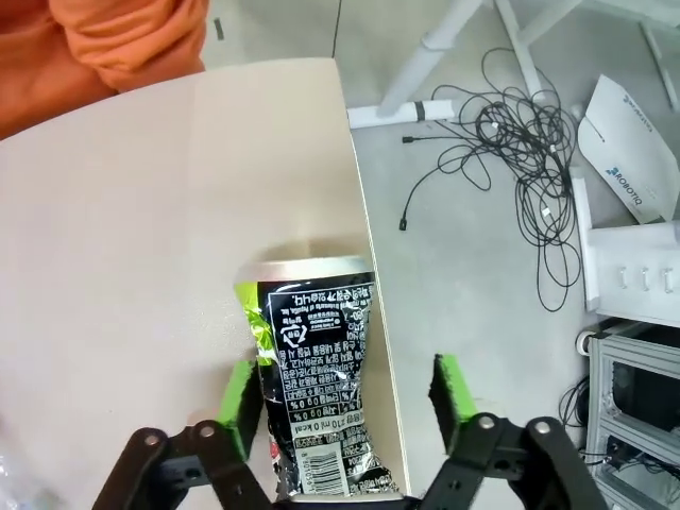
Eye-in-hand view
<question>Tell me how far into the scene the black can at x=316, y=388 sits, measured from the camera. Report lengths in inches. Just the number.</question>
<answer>4.9</answer>
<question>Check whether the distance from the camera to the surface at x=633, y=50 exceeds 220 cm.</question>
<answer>No.</answer>
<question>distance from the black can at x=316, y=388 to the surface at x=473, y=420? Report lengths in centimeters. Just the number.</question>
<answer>5.3</answer>
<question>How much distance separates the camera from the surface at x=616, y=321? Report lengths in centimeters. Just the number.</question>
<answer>114.2</answer>
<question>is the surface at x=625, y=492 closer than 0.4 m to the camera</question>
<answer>No.</answer>
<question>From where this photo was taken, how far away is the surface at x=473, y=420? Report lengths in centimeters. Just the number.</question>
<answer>9.9</answer>
